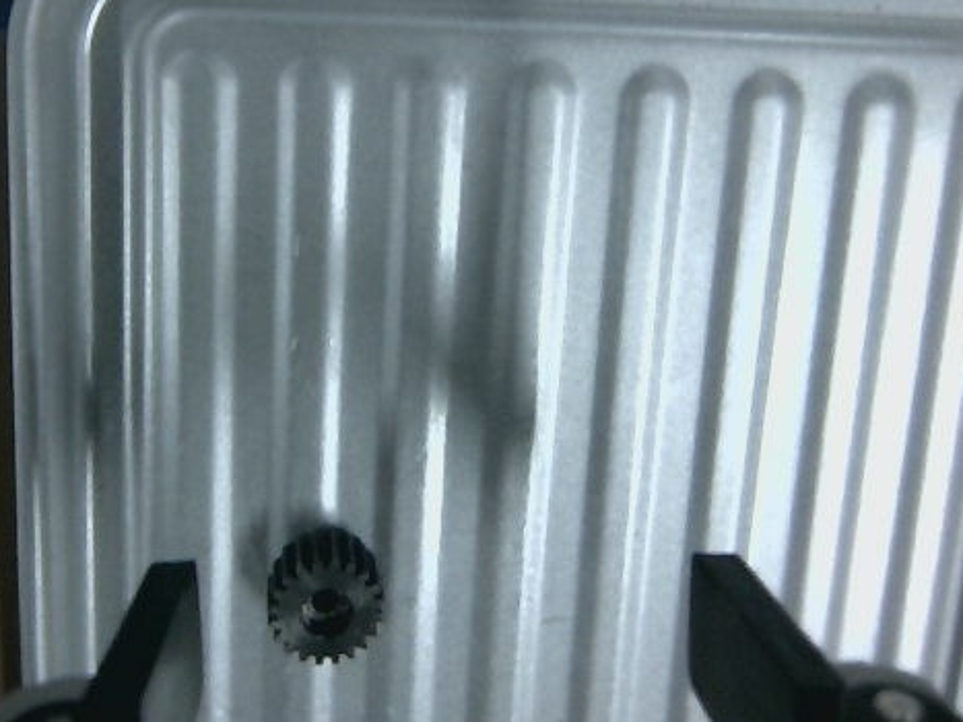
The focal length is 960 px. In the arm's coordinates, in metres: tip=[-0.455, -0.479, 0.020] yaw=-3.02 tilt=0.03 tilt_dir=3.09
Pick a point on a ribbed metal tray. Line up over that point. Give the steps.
Ribbed metal tray: pixel (555, 246)
Spot straight below the gripper: (426, 530)
Error right in the picture: about 0.025 m
Error up in the picture: about 0.056 m
Picture right, in the arm's axes = (cos(yaw), sin(yaw)) = (cos(-3.02), sin(-3.02)) = (-0.993, -0.121)
Picture up, in the arm's axes = (-sin(yaw), cos(yaw)) = (0.121, -0.993)
Move = error right * picture right + error up * picture up = 0.025 * (-0.993, -0.121) + 0.056 * (0.121, -0.993) = (-0.018, -0.059) m
Goal = tip + move = (-0.455, -0.479) + (-0.018, -0.059) = (-0.473, -0.538) m
Distance to move = sqrt((-0.018)^2 + (-0.059)^2) = 0.062 m
Already lined up (within 0.02 m)? 0.062 >= 0.02, so no
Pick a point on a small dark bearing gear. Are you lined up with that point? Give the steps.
Small dark bearing gear: pixel (326, 593)
Spot straight below the gripper: (426, 530)
Error right in the picture: about -0.019 m
Error up in the picture: about -0.008 m
Picture right, in the arm's axes = (cos(yaw), sin(yaw)) = (cos(-3.02), sin(-3.02)) = (-0.993, -0.121)
Picture up, in the arm's axes = (-sin(yaw), cos(yaw)) = (0.121, -0.993)
Move = error right * picture right + error up * picture up = -0.019 * (-0.993, -0.121) + (-0.008) * (0.121, -0.993) = (0.018, 0.010) m
Goal = tip + move = (-0.455, -0.479) + (0.018, 0.010) = (-0.437, -0.469) m
Distance to move = sqrt(0.018^2 + 0.010^2) = 0.021 m
Lined up (within 0.02 m)? 0.021 >= 0.02, so no
